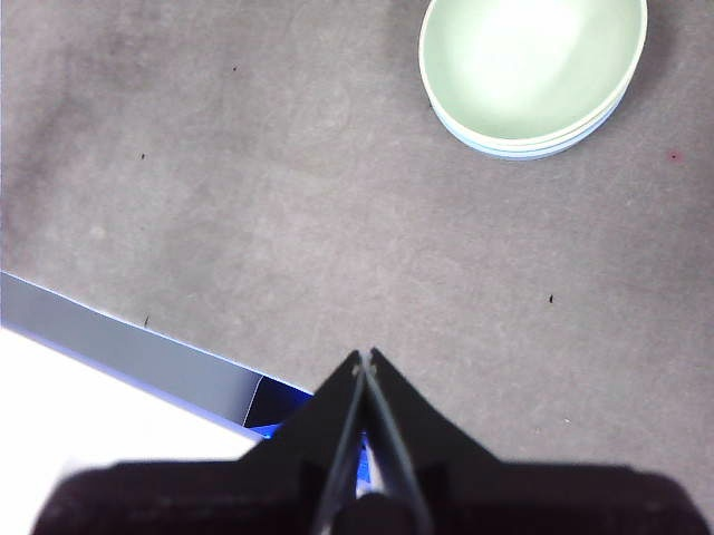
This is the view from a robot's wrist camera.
Q: If you measured straight from the spot at (252,118) to the spot at (336,184) with a ruler, what would you get? Round it.
A: About 0.11 metres, straight-line.
Q: How far is it from the spot at (507,148) over to the spot at (262,506)? Round it.
A: roughly 0.32 metres
Q: how much further is the spot at (336,184) than the spot at (262,506) from the cam
Round it.
A: It's 0.38 metres deeper.
Q: How far away does the spot at (486,337) sit from the point where this was shot? Round it.
A: 0.38 metres from the camera.
Q: I'd like the distance from the camera to the spot at (630,147). Round it.
A: That's 0.37 metres.
Q: Tell me the distance from the camera to the spot at (181,333). Round it.
A: Depth: 0.45 metres.
